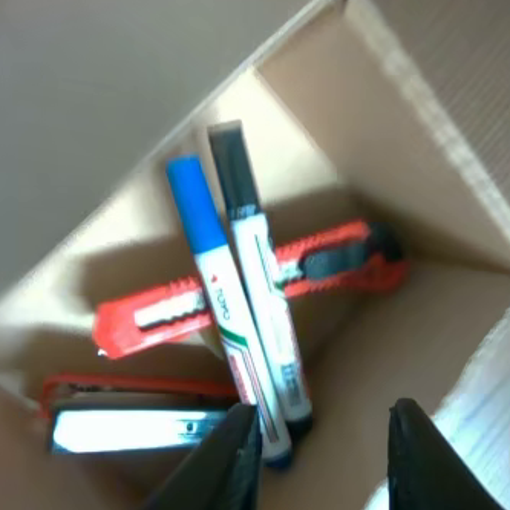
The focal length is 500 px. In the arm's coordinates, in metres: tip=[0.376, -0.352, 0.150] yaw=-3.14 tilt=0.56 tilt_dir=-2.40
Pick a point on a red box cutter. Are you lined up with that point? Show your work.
Red box cutter: at (348, 258)
Spot straight below the gripper: (186, 306)
Offset right in the picture ≈ 0.076 m
Offset up in the picture ≈ 0.018 m
Picture right, in the arm's axes = (cos(yaw), sin(yaw)) = (cos(-3.14), sin(-3.14)) = (-1.000, -0.002)
Picture up, in the arm's axes = (-sin(yaw), cos(yaw)) = (0.002, -1.000)
Move = offset right × picture right + offset up × picture up = 0.076 × (-1.000, -0.002) + 0.018 × (0.002, -1.000) = (-0.076, -0.018) m
New position = tip + move = (0.376, -0.352) + (-0.076, -0.018) = (0.300, -0.370) m
Length of the move = √((-0.076)² + (-0.018)²) = 0.078 m
Lined up (within 0.02 m)? 0.078 ≥ 0.02, so no
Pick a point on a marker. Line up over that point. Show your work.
Marker: at (187, 184)
Spot straight below the gripper: (186, 306)
Offset right in the picture ≈ -0.001 m
Offset up in the picture ≈ 0.050 m
Picture right, in the arm's axes = (cos(yaw), sin(yaw)) = (cos(-3.14), sin(-3.14)) = (-1.000, -0.002)
Picture up, in the arm's axes = (-sin(yaw), cos(yaw)) = (0.002, -1.000)
Move = offset right × picture right + offset up × picture up = -0.001 × (-1.000, -0.002) + 0.050 × (0.002, -1.000) = (0.001, -0.050) m
New position = tip + move = (0.376, -0.352) + (0.001, -0.050) = (0.377, -0.402) m
Length of the move = √(0.001² + (-0.050)²) = 0.050 m
Lined up already (within 0.02 m)? 0.050 ≥ 0.02, so no
